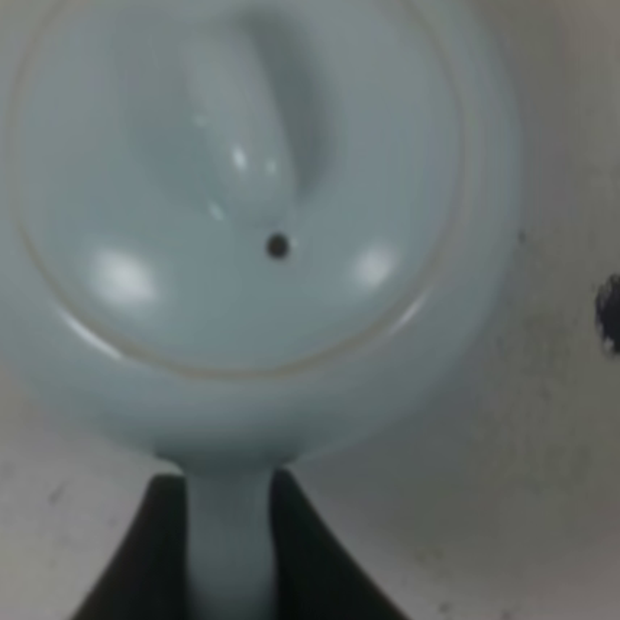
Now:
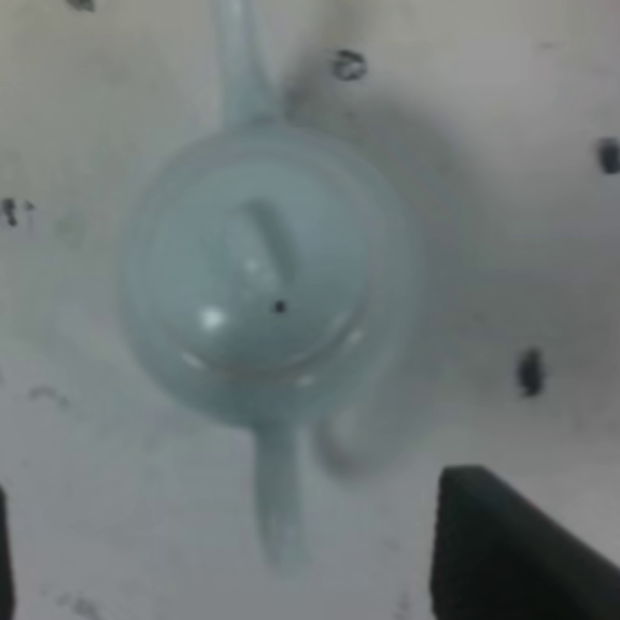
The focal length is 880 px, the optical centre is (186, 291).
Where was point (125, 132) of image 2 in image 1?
out of view
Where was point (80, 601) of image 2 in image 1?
out of view
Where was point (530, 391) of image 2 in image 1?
[616, 343]
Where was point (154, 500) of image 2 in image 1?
[70, 578]
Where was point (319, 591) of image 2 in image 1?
out of view
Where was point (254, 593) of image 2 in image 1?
out of view
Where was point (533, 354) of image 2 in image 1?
[613, 283]
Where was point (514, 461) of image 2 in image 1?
[604, 453]
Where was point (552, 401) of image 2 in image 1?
out of view
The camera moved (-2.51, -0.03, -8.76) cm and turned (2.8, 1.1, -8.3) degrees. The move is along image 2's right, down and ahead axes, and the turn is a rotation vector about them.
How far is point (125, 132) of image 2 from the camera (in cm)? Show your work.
Match in image 1: out of view, so can't triangulate
Depth by eye ≈ 26.9 cm
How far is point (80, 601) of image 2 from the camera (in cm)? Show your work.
Match in image 1: out of view, so can't triangulate
Depth by eye ≈ 25.8 cm
